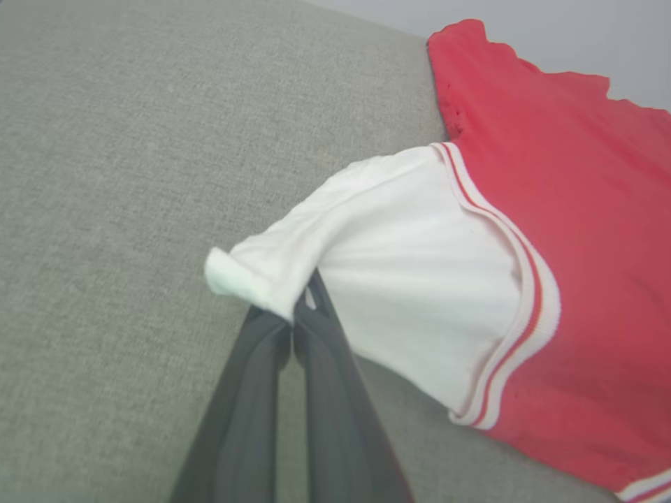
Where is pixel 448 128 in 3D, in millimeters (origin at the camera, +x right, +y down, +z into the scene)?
(83, -92, 259)

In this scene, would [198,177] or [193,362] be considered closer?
[193,362]

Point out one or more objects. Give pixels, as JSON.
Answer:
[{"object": "white sleeve", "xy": [403, 293]}]

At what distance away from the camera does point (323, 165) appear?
20.2cm

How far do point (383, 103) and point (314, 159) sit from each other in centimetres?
9.0

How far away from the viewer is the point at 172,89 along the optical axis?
20.9 cm

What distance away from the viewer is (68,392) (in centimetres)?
11.8

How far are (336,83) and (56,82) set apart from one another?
0.188 metres

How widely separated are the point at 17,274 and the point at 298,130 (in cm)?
16.4

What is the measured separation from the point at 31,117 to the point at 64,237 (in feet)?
0.295

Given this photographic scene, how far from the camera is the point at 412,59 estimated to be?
32.0cm

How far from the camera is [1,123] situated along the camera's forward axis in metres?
0.166

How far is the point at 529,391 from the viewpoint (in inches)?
6.49

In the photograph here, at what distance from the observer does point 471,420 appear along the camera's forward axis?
151mm

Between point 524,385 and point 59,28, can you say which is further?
point 59,28

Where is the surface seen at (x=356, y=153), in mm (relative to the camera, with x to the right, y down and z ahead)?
(13, -62, 215)

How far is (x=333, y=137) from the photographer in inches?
8.58

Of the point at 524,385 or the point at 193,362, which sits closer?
the point at 193,362
